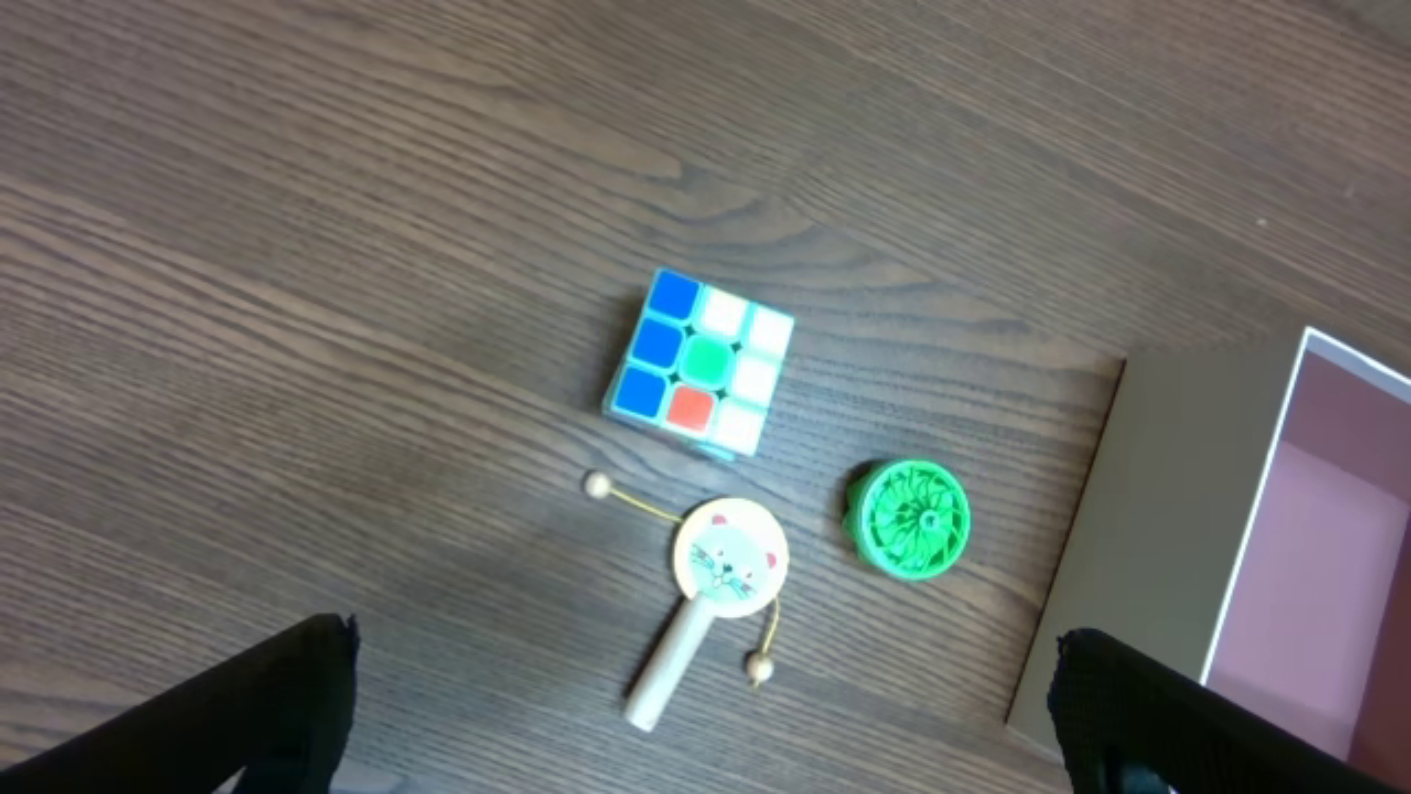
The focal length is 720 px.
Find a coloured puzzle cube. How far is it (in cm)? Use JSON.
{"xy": [702, 362], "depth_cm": 26.3}
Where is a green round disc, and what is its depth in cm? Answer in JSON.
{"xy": [909, 508], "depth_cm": 30.9}
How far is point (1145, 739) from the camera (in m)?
0.076
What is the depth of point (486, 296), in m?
0.306
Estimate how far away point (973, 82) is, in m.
0.361
